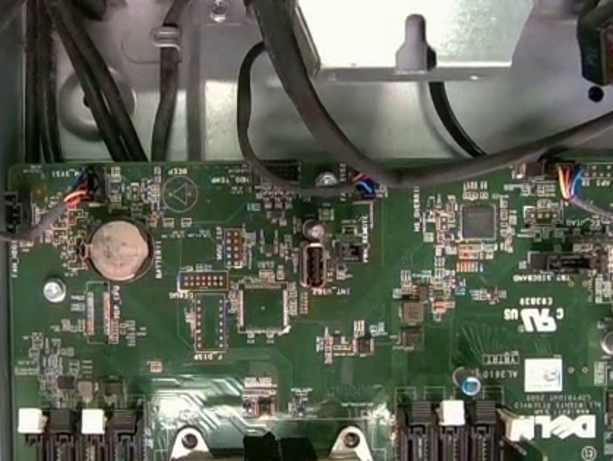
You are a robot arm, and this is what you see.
Operator: Please tell me the depth of the spot at (600,204) as seen from the camera.
a) 312 millimetres
b) 141 millimetres
c) 210 millimetres
d) 95 millimetres
Robot: c) 210 millimetres
Operator: Please tell me the depth of the spot at (426,144) as seen from the camera.
a) 456 millimetres
b) 2010 millimetres
c) 957 millimetres
d) 217 millimetres
Robot: d) 217 millimetres
Operator: Please tell me the depth of the spot at (126,356) as seen from the camera.
a) 194 millimetres
b) 93 millimetres
Robot: a) 194 millimetres
